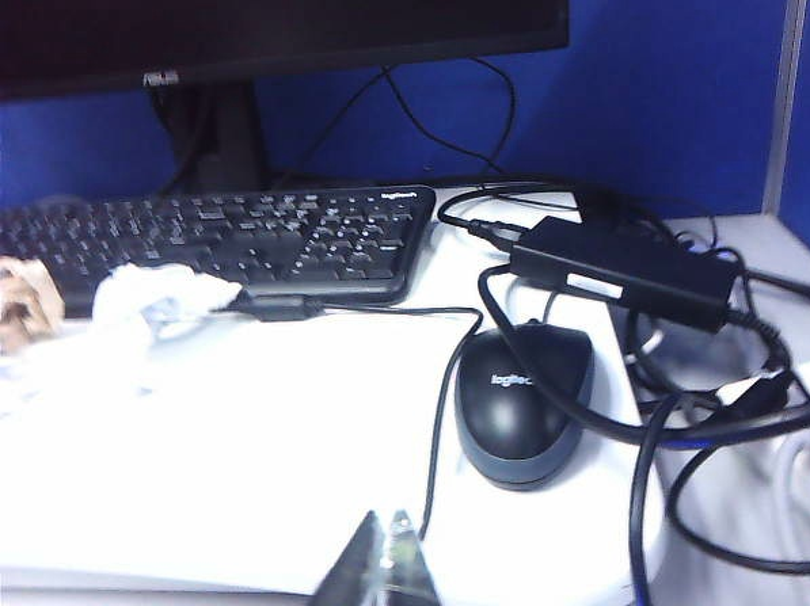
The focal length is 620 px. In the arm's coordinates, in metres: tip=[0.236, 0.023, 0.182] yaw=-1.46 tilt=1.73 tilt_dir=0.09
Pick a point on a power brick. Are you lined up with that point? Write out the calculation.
Power brick: pixel (631, 271)
Spot straight below the gripper: below the image
Error right in the image: about 0.109 m
Error up in the image: about 0.273 m
Image right, in the arm's axes = (cos(yaw), sin(yaw)) = (cos(-1.46), sin(-1.46)) = (0.111, -0.994)
Image up, in the arm's axes = (-sin(yaw), cos(yaw)) = (0.994, 0.111)
Move = error right * image right + error up * image up = 0.109 * (0.111, -0.994) + 0.273 * (0.994, 0.111) = (0.283, -0.078) m
New position = tip + move = (0.236, 0.023) + (0.283, -0.078) = (0.519, -0.055) m
Length of the move = sqrt(0.283^2 + (-0.078)^2) = 0.294 m
Lined up (within 0.02 m)? 0.294 >= 0.02, so no
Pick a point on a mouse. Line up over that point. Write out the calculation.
Mouse: pixel (518, 404)
Spot straight below the gripper: below the image
Error right in the image: about 0.029 m
Error up in the image: about 0.142 m
Image right, in the arm's axes = (cos(yaw), sin(yaw)) = (cos(-1.46), sin(-1.46)) = (0.111, -0.994)
Image up, in the arm's axes = (-sin(yaw), cos(yaw)) = (0.994, 0.111)
Move = error right * image right + error up * image up = 0.029 * (0.111, -0.994) + 0.142 * (0.994, 0.111) = (0.144, -0.013) m
New position = tip + move = (0.236, 0.023) + (0.144, -0.013) = (0.380, 0.010) m
Length of the move = sqrt(0.144^2 + (-0.013)^2) = 0.145 m
Lined up already (within 0.02 m)? 0.145 >= 0.02, so no
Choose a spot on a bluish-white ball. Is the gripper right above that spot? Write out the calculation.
Bluish-white ball: pixel (156, 301)
Spot straight below the gripper: below the image
Error right in the image: about -0.181 m
Error up in the image: about 0.269 m
Image right, in the arm's axes = (cos(yaw), sin(yaw)) = (cos(-1.46), sin(-1.46)) = (0.111, -0.994)
Image up, in the arm's axes = (-sin(yaw), cos(yaw)) = (0.994, 0.111)
Move = error right * image right + error up * image up = -0.181 * (0.111, -0.994) + 0.269 * (0.994, 0.111) = (0.247, 0.210) m
New position = tip + move = (0.236, 0.023) + (0.247, 0.210) = (0.483, 0.233) m
Length of the move = sqrt(0.247^2 + 0.210^2) = 0.324 m
Lined up (within 0.02 m)? 0.324 >= 0.02, so no
